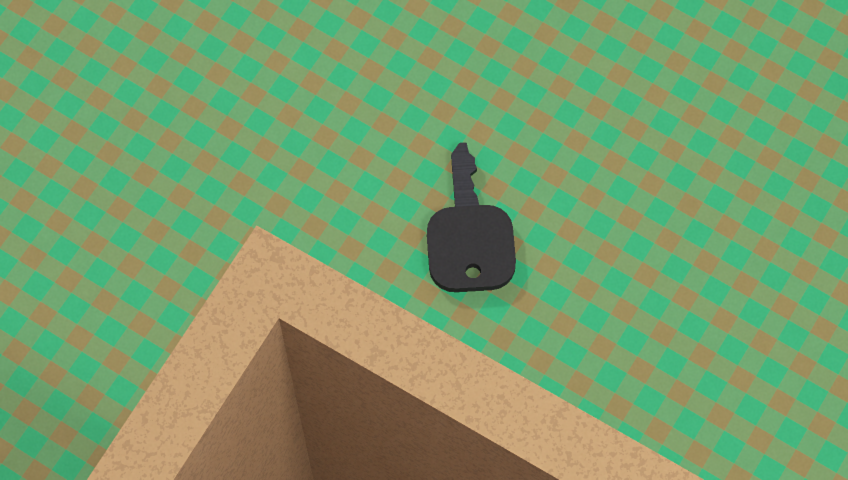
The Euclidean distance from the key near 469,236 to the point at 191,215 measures 7.3 centimetres.
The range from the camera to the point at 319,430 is 29.6 centimetres.
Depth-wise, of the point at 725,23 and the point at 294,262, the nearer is the point at 294,262.
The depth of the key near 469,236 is 48.3 centimetres.
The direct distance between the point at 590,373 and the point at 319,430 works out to 18.8 centimetres.
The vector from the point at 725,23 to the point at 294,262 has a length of 28.4 centimetres.
